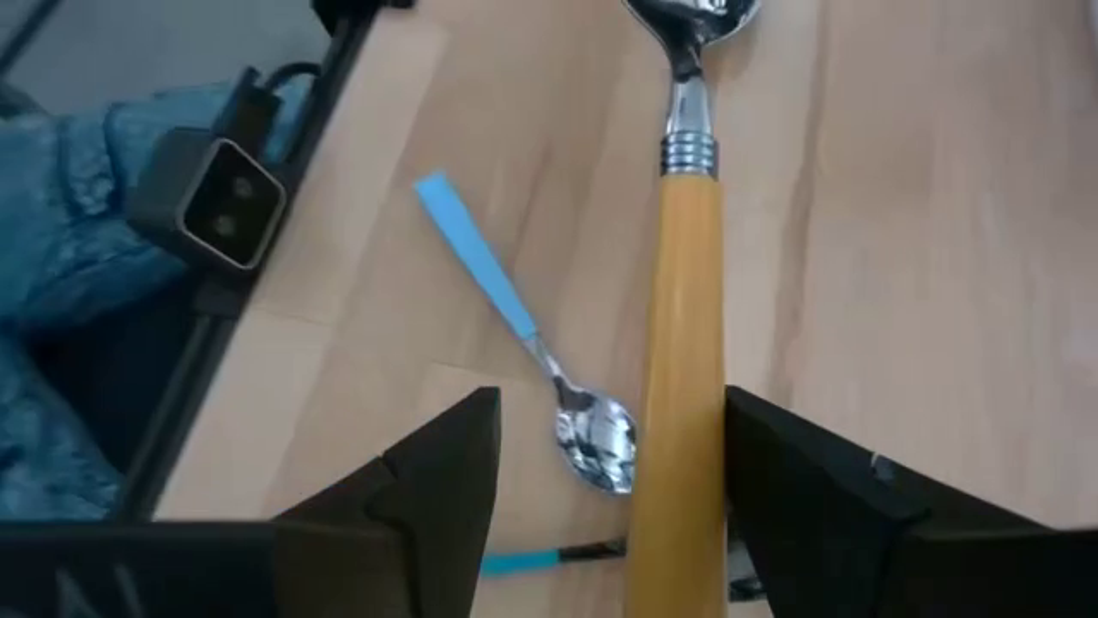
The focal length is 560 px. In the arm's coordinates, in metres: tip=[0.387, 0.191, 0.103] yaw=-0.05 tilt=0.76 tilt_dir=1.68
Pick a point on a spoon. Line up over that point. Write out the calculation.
Spoon: pixel (596, 428)
Going straight down, the gripper lands at: (622, 461)
Gap right in the image ≈ -0.010 m
Gap up in the image ≈ 0.012 m
Image right, in the arm's axes = (cos(yaw), sin(yaw)) = (cos(-0.05), sin(-0.05)) = (0.999, -0.050)
Image up, in the arm's axes = (-sin(yaw), cos(yaw)) = (0.050, 0.999)
Move = gap right * image right + gap up * image up = -0.010 * (0.999, -0.050) + 0.012 * (0.050, 0.999) = (-0.009, 0.012) m
Target = tip + move = (0.387, 0.191) + (-0.009, 0.012) = (0.378, 0.203) m
Distance to move = sqrt((-0.009)^2 + 0.012^2) = 0.015 m
Lined up before the move (within 0.02 m)? 0.015 < 0.02, so yes
